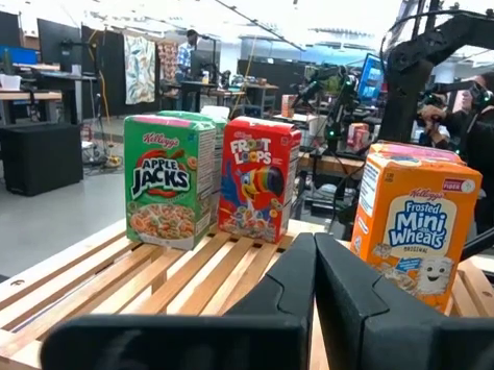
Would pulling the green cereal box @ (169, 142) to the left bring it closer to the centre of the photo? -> No.
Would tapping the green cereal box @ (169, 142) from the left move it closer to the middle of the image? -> Yes.
